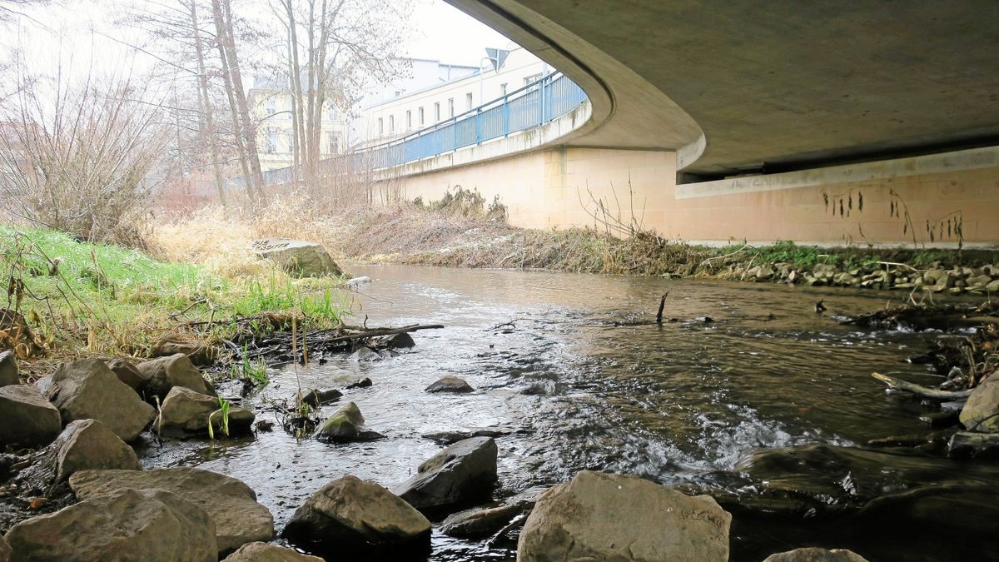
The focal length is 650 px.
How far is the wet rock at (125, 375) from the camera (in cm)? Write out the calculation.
Edges: (111, 359), (142, 389)
Actual size: about 24.5 cm
Apparent size = sqrt((142 - 111)^2 + (389 - 359)^2) = 43 px
Depth = focal length * actual size / apparent size = 650 * 24.5 / 43 = 370.3 cm
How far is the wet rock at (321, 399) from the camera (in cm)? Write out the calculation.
Edges: (301, 397), (341, 397)
Actual size: about 24.1 cm
Apparent size = 341 - 301 = 40 px
Depth = focal length * actual size / apparent size = 650 * 24.1 / 40 = 391.6 cm
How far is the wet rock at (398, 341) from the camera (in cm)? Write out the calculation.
Edges: (384, 343), (414, 341)
Actual size: about 26.0 cm
Apparent size = sqrt((414 - 384)^2 + (343 - 341)^2) = 30 px
Depth = focal length * actual size / apparent size = 650 * 26.0 / 30 = 563.3 cm
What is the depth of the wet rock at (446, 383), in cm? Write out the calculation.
Edges: (424, 389), (474, 389)
Actual size: about 32.4 cm
Apparent size = 474 - 424 = 50 px
Depth = focal length * actual size / apparent size = 650 * 32.4 / 50 = 421.2 cm
